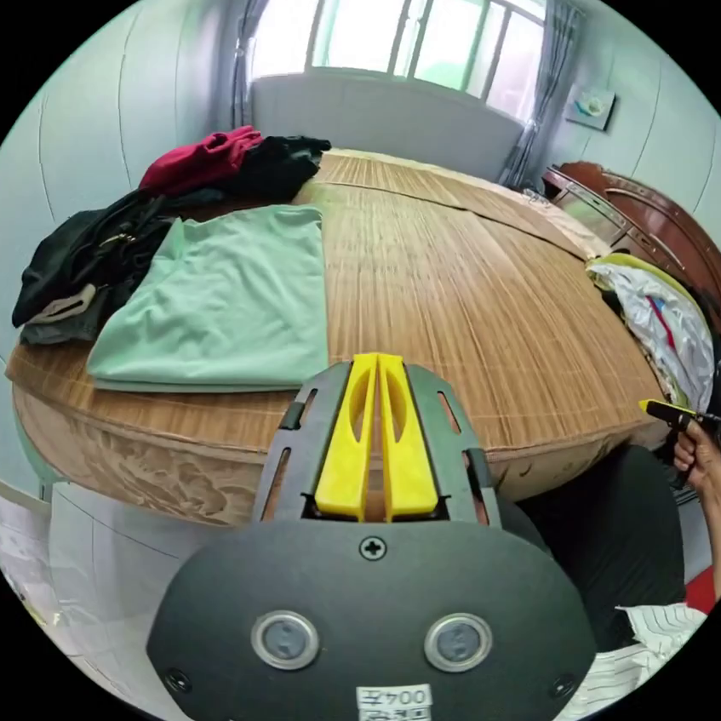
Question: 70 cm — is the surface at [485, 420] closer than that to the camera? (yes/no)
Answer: yes

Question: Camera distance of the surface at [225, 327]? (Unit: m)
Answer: roughly 0.30 m

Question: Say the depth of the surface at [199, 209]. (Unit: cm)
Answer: roughly 54 cm

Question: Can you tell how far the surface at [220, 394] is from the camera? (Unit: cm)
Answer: roughly 25 cm

